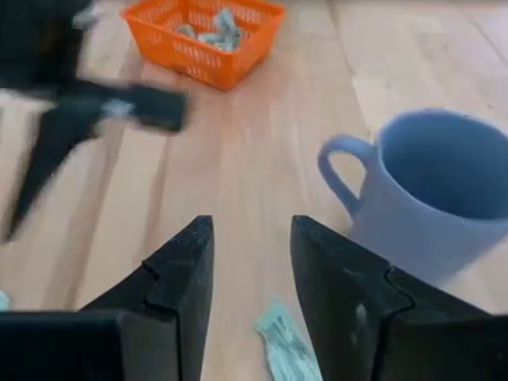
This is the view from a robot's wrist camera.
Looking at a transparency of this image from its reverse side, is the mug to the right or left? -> Left.
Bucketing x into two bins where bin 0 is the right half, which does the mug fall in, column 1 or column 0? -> Column 0.
